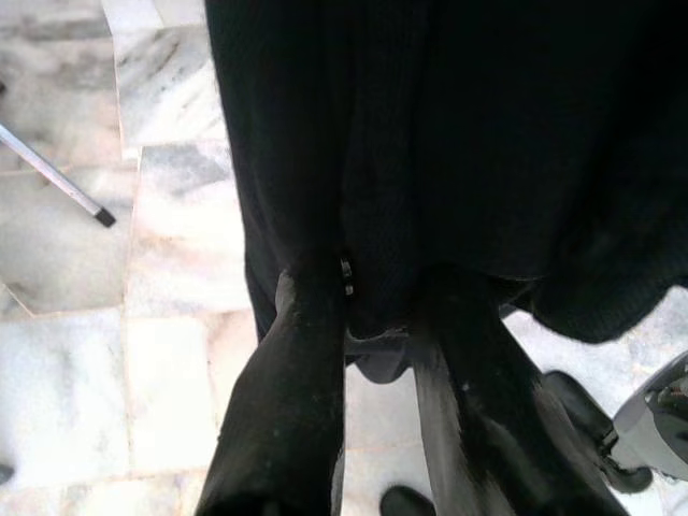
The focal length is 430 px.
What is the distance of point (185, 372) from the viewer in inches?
27.68

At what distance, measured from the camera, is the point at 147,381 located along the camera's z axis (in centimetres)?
70.0

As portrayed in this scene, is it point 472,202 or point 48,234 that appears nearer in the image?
point 472,202

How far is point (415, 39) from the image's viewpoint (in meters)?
0.064

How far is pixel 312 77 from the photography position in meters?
0.075

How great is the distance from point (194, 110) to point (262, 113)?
87.8cm

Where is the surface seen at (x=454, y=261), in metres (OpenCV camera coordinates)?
(0.022, 0.000, 0.088)

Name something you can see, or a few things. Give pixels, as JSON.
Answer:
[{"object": "black garment", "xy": [452, 139]}]

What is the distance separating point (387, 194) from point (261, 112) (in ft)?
0.093

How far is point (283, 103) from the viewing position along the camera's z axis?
0.078 meters

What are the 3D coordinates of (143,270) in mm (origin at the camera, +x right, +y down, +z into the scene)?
(-351, 16, 755)

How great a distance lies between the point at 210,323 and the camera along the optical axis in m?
0.726

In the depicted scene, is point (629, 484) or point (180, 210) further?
point (180, 210)

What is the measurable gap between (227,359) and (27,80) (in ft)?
2.507

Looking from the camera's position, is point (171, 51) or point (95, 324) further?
point (171, 51)

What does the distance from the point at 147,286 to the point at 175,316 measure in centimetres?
7.6

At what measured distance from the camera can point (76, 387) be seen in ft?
2.289

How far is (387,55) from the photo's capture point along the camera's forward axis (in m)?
0.066
